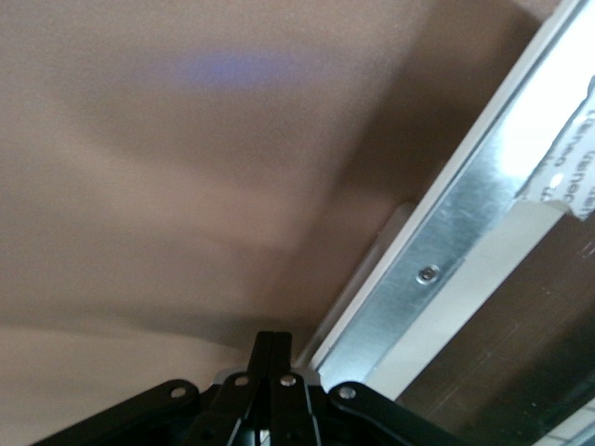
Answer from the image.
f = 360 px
The camera is separated from point (313, 157) by 12 cm.
The depth of point (293, 68) is 10 cm.
Relative to the camera, point (227, 141) sits at a depth of 11 cm.
From the look of it, point (236, 391) is 10 cm from the camera.
Seen from the camera, point (475, 80) lies at a depth of 11 cm.
